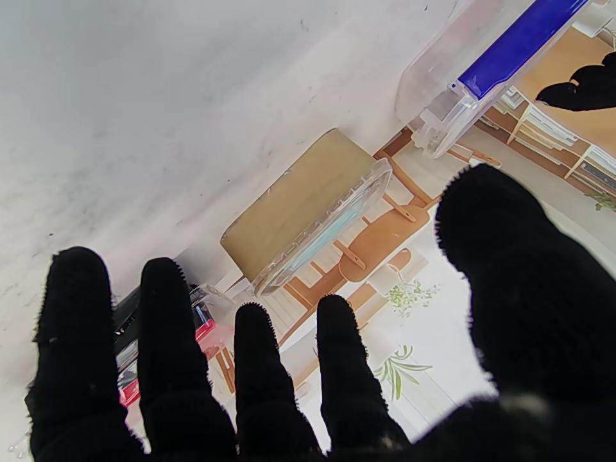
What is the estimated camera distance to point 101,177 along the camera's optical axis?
0.466ft

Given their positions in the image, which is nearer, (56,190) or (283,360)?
(56,190)

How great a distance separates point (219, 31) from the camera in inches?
5.17

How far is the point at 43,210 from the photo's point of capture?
0.131 meters

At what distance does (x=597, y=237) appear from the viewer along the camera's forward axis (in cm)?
57.5

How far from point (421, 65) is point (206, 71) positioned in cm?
27.8

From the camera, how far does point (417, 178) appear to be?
0.634 meters

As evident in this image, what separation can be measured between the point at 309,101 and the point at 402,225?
400 mm

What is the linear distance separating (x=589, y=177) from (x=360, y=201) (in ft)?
1.839

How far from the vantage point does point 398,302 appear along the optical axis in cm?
54.5

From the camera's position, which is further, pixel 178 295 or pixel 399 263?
pixel 399 263

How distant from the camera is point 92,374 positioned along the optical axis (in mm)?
81

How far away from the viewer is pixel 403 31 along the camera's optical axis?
10.34 inches

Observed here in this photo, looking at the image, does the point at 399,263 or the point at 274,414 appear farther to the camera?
the point at 399,263

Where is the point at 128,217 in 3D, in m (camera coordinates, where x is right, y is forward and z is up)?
(-0.092, 0.177, 0.007)

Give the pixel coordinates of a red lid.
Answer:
(205,327)

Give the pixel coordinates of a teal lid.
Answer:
(330, 233)

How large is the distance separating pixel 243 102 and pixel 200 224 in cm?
10.4

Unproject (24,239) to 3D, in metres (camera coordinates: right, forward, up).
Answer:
(-0.112, 0.134, -0.003)
